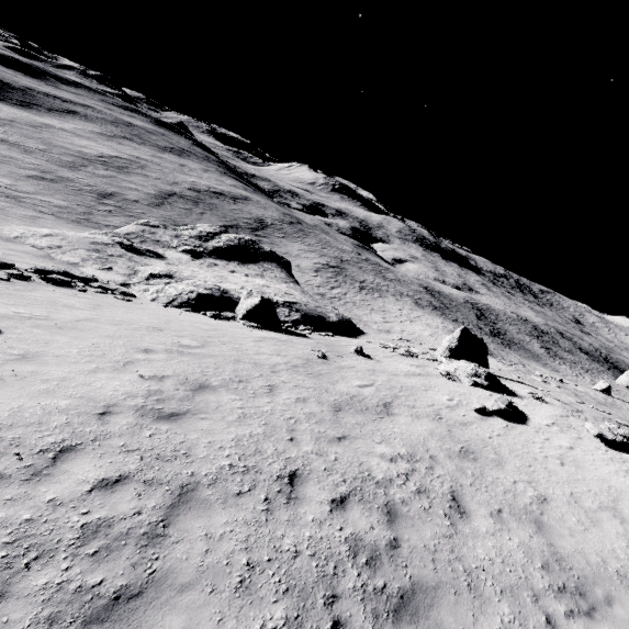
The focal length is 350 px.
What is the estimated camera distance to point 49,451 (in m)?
6.09

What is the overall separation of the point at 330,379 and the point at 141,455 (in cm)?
774

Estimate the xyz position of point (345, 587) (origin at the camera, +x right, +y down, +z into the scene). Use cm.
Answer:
(49, 425, 537)

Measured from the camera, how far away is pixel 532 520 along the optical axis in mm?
8311

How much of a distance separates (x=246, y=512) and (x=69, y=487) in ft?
9.07

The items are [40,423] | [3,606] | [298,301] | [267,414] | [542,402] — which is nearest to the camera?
[3,606]

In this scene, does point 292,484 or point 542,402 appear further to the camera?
point 542,402

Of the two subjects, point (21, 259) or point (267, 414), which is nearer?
point (267, 414)

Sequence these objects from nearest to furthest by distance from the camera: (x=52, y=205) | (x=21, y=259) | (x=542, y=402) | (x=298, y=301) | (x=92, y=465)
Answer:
(x=92, y=465) → (x=542, y=402) → (x=21, y=259) → (x=298, y=301) → (x=52, y=205)

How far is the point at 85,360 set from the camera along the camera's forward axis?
954 centimetres

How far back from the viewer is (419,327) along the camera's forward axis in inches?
1893

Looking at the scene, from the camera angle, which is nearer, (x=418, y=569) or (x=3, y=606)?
(x=3, y=606)

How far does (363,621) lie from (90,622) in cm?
351

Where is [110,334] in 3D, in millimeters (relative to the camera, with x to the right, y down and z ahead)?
(-6703, 669, 11886)

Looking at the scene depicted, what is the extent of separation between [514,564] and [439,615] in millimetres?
2531

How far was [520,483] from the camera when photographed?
382 inches

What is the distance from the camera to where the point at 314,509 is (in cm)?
665

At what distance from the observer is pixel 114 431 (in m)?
7.04

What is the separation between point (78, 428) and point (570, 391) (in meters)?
39.9

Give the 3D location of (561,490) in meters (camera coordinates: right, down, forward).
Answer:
(7.17, 5.10, 9.79)

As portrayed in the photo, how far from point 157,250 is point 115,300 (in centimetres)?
1934

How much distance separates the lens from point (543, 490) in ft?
31.7

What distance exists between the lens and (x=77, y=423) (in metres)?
6.97
